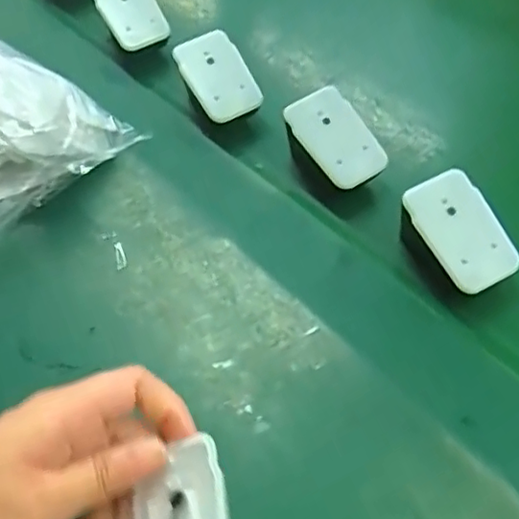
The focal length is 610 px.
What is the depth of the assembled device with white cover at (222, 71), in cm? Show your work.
Endpoints: (195, 38), (240, 117)
Actual size ≈ 6.5 cm
Apparent size = sqrt((240 - 195)^2 + (117 - 38)^2) = 91 px
Depth = focal length * actual size / apparent size = 610 * 6.5 / 91 = 43.6 cm
